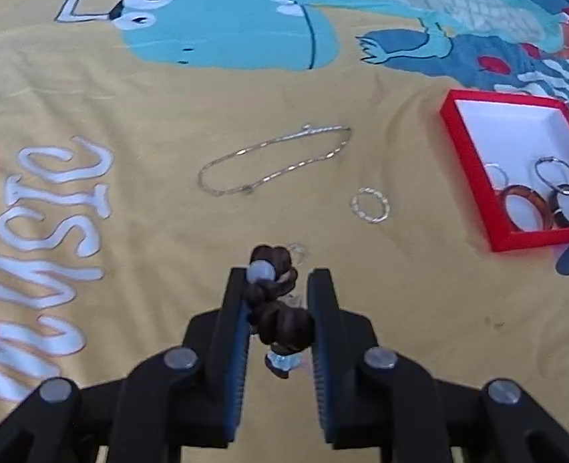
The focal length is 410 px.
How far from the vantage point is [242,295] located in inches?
4.14

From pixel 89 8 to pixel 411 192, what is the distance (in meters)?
0.605

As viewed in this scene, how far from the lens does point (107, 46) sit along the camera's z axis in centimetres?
50.4

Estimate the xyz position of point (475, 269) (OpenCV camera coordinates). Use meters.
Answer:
(0.181, 0.041, 0.360)

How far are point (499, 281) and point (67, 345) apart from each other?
0.378m

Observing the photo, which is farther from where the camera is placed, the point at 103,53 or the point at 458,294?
the point at 103,53

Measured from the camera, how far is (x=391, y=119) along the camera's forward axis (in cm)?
46.2

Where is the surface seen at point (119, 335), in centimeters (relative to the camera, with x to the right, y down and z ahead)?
(-12.5, 8.3, 29.3)

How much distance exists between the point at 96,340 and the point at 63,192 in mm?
160

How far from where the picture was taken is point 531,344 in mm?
317

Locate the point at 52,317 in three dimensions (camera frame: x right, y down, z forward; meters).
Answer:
(-0.183, 0.075, 0.286)

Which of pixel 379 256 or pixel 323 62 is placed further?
pixel 323 62

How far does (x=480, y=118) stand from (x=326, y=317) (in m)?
0.484

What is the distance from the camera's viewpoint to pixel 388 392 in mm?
72

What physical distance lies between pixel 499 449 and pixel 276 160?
1.241ft

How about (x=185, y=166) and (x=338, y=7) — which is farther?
(x=338, y=7)

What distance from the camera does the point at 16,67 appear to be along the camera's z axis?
18.04 inches

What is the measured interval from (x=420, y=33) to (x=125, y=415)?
0.690 metres

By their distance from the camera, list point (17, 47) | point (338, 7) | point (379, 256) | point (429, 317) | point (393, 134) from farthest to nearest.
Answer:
point (338, 7), point (17, 47), point (393, 134), point (379, 256), point (429, 317)

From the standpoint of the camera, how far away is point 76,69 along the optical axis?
0.467 meters

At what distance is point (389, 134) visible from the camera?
0.448m

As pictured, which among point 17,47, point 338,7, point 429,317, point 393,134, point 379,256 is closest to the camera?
point 429,317

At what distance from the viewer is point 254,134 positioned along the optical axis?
1.412 ft
